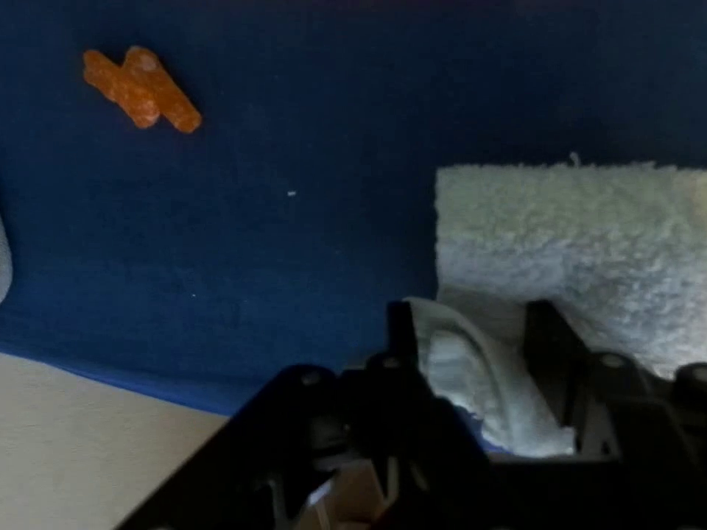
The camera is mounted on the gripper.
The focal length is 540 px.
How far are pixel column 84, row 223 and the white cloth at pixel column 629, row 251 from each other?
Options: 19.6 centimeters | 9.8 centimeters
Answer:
19.6 centimeters
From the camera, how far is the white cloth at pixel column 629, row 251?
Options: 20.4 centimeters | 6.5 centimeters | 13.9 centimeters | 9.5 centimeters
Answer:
13.9 centimeters
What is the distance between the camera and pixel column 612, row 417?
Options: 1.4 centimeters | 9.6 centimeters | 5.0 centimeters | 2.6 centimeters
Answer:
9.6 centimeters
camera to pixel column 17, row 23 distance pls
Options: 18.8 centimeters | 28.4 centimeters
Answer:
18.8 centimeters
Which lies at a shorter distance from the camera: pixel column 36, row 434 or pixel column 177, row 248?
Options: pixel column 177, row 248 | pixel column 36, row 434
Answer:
pixel column 177, row 248
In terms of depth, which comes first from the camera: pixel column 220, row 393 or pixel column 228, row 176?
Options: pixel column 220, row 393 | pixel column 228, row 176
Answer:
pixel column 228, row 176
